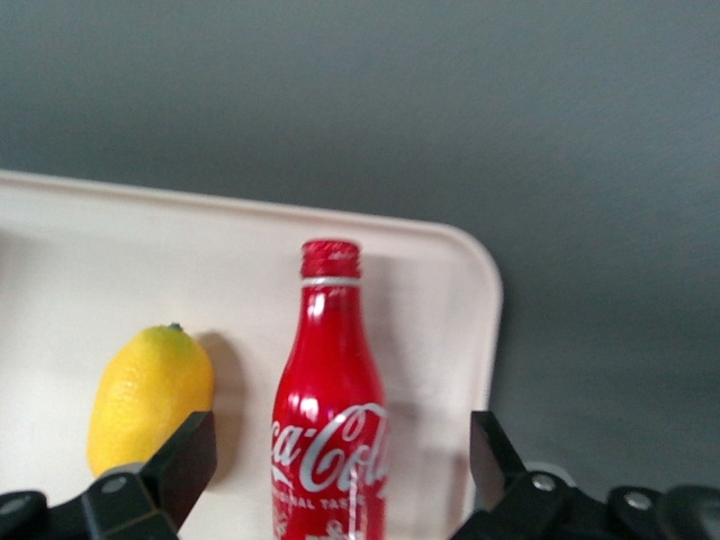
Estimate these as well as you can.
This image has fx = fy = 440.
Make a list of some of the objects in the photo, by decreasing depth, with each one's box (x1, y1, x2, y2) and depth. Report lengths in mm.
- white plastic tray: [0, 171, 502, 540]; 270 mm
- yellow lemon: [87, 324, 214, 477]; 198 mm
- red coca-cola bottle: [271, 240, 387, 540]; 184 mm

